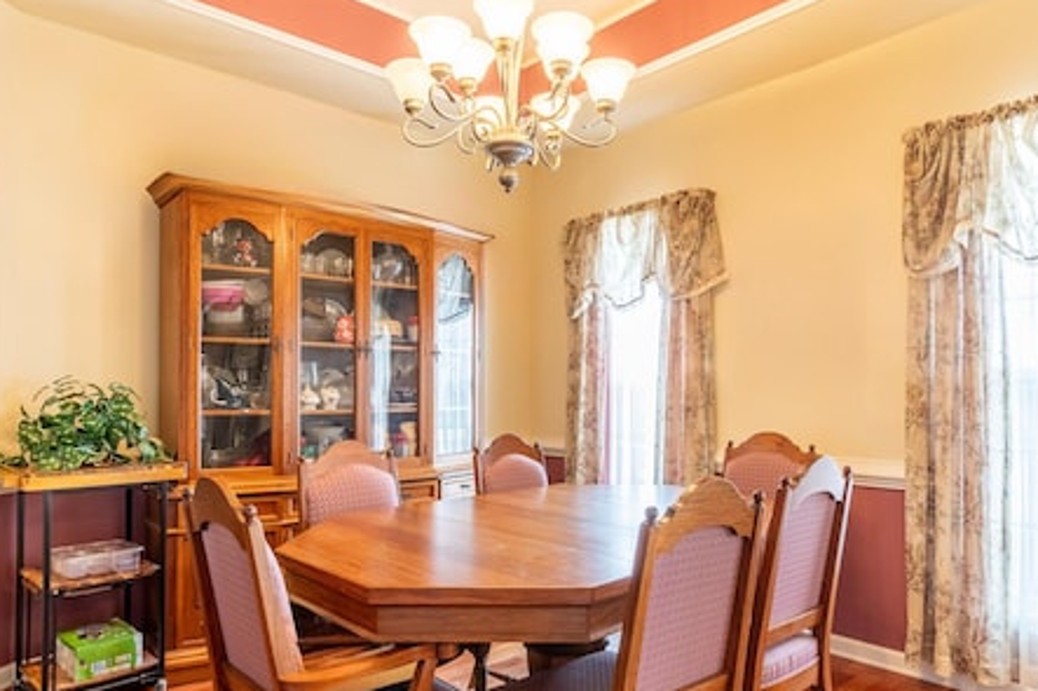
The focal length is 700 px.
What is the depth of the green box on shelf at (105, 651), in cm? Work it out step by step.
Opposite edges: (56, 659), (143, 640)
True size ~ 34.2 cm
Apparent size = sqrt((143 - 56)**2 + (659 - 640)**2) = 89 px
Distance from the camera = focal length * true size / apparent size = 700 * 34.2 / 89 = 269.0 cm
